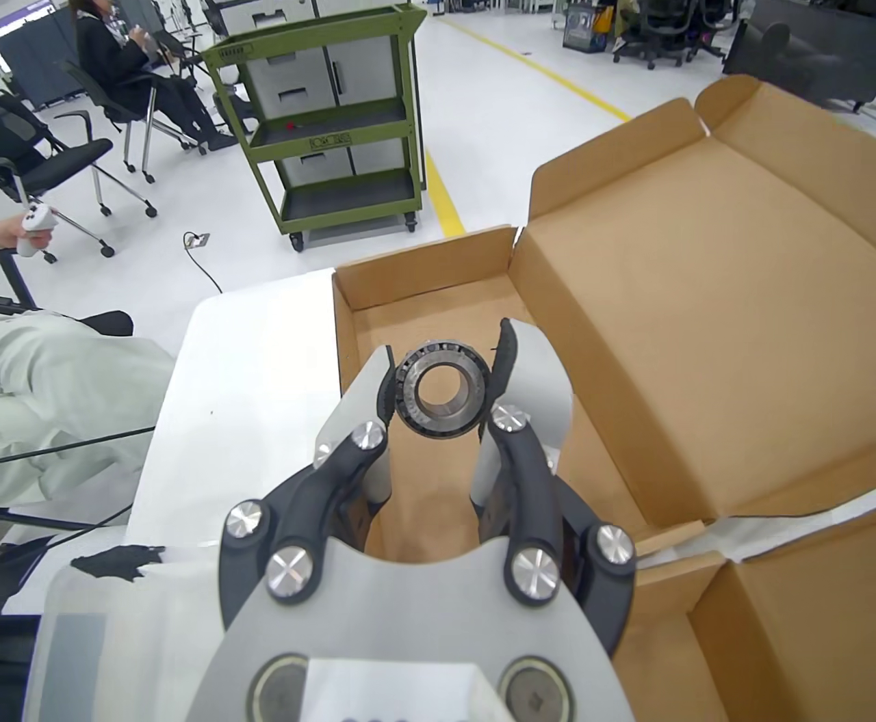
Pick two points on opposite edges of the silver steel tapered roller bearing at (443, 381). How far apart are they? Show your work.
Real size ~ 3.7 cm
Endpoints: (443, 340), (443, 439)
Apparent size = 439 - 340 = 99 px
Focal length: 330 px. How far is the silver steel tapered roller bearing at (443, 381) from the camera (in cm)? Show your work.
Depth = focal length * real size / apparent size = 330 * 3.7 / 99 = 12.3 cm
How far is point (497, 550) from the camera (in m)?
0.061
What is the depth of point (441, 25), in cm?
382.4
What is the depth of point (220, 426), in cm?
33.5
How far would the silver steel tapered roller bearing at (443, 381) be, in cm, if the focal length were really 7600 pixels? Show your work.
Depth = focal length * real size / apparent size = 7600 * 3.7 / 99 = 284.0 cm
